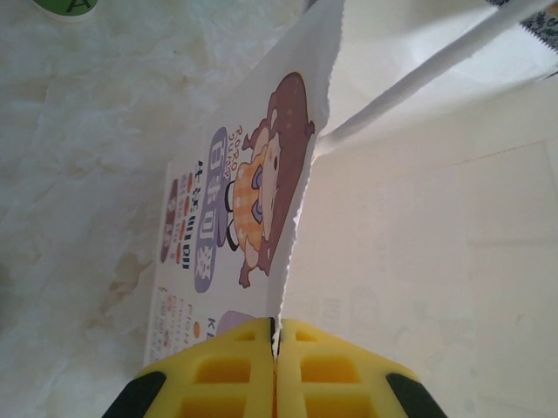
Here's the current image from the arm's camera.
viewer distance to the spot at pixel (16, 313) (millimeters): 287
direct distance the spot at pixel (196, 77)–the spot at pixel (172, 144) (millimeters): 89
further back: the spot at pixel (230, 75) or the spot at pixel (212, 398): spot at pixel (230, 75)
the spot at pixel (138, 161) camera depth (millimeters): 351
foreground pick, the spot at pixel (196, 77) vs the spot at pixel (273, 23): spot at pixel (196, 77)
